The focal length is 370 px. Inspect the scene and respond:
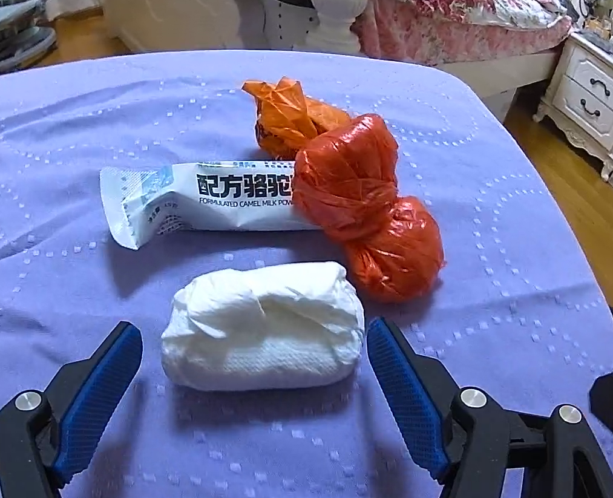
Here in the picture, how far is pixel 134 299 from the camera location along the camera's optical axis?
0.444 ft

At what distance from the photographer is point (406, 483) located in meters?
0.11

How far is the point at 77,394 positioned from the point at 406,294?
116 millimetres

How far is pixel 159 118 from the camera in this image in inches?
8.45

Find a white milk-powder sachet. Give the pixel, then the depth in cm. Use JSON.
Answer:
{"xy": [200, 201], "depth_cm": 14.3}

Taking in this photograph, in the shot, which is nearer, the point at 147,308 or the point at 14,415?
the point at 14,415

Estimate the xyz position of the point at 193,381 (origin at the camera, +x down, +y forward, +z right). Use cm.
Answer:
(4.0, 10.3, -3.3)

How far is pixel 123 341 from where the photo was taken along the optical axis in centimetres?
9.7

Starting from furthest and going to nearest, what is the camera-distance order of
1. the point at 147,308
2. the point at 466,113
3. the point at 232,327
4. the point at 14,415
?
the point at 466,113 > the point at 147,308 > the point at 232,327 > the point at 14,415

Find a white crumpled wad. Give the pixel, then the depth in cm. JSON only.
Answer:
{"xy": [264, 331], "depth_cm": 10.8}

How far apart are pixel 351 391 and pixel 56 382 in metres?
0.10

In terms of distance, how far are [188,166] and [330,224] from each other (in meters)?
0.06

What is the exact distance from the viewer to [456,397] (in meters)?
0.08

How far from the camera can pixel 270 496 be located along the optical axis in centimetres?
9.9

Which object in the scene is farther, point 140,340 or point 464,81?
point 464,81

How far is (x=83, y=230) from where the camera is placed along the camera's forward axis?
152 mm

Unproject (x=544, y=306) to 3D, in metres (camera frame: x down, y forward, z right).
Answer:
(0.030, 0.157, 0.121)

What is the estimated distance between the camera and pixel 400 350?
0.10m

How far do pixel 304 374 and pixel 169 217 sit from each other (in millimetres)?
83

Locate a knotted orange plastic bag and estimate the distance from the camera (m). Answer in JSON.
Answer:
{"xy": [357, 198], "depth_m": 0.133}
